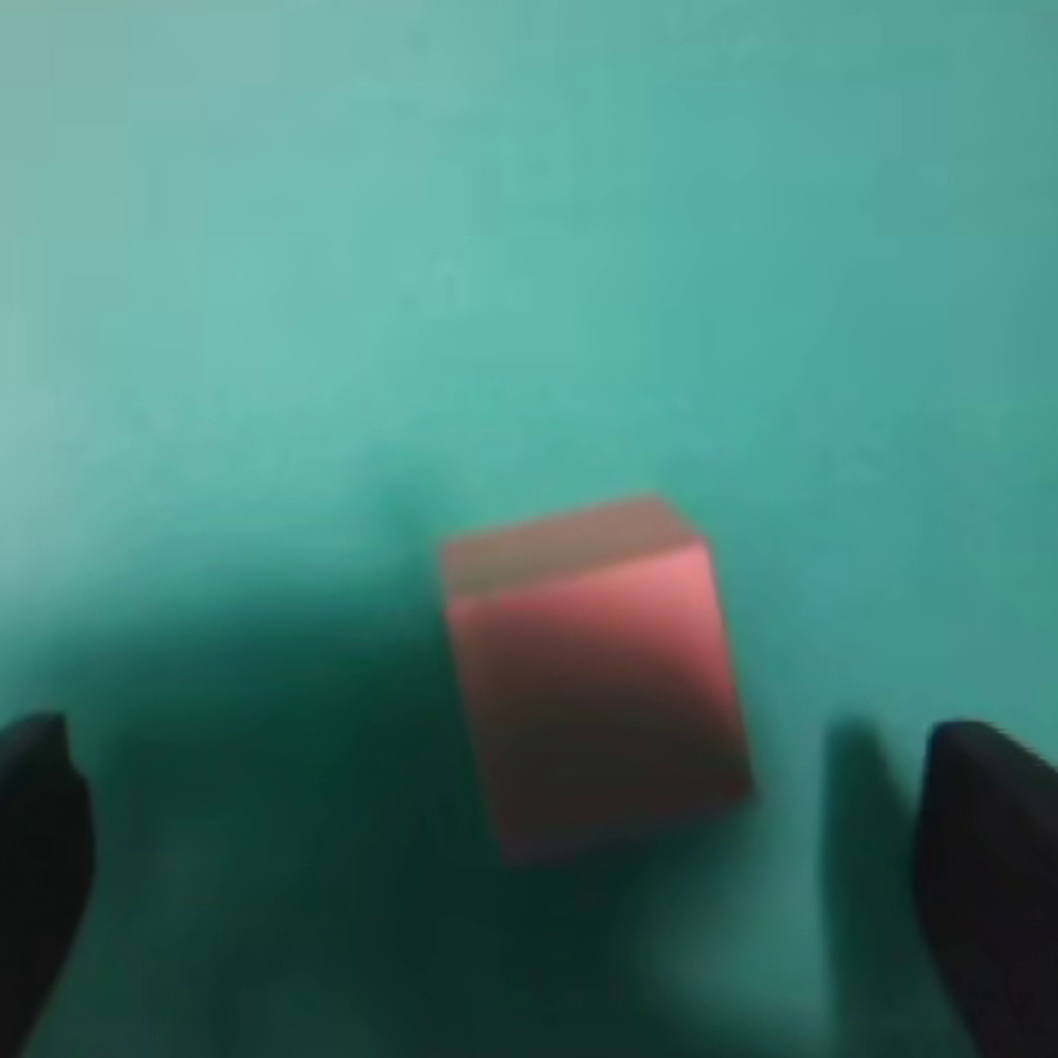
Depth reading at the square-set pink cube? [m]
Roughly 0.126 m
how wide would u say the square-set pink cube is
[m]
Roughly 0.030 m
